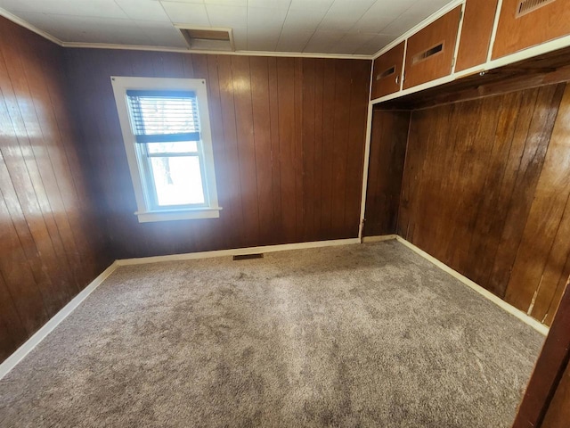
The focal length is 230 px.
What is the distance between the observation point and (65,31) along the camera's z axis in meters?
1.94

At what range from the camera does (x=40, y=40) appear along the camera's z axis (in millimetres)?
1934

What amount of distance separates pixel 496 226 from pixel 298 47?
2493 mm

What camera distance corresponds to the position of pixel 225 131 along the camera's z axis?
2602 mm

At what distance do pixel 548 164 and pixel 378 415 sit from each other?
200 cm

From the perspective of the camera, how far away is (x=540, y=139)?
168cm

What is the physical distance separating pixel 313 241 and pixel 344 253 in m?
0.44

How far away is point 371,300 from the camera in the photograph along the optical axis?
208 centimetres

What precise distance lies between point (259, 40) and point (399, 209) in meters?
2.64

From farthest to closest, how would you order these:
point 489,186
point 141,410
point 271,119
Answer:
point 271,119
point 489,186
point 141,410

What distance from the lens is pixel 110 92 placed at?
232cm

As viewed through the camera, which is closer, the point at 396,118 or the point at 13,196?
the point at 13,196

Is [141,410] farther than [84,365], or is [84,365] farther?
[84,365]

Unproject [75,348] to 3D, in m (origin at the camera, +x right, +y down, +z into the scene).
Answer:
(-1.50, 0.96, 1.66)

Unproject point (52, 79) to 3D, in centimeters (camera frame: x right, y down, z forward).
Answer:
(-204, -118, 204)

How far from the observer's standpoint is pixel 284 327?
5.89ft

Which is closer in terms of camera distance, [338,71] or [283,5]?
[283,5]

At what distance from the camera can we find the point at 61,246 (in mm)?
1981

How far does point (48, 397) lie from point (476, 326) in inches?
111

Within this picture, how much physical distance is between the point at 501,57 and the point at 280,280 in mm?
2320

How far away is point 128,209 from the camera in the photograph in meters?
2.62

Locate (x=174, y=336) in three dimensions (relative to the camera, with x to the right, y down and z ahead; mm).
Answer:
(-827, 913, 1735)

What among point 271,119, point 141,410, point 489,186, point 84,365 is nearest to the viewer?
point 141,410
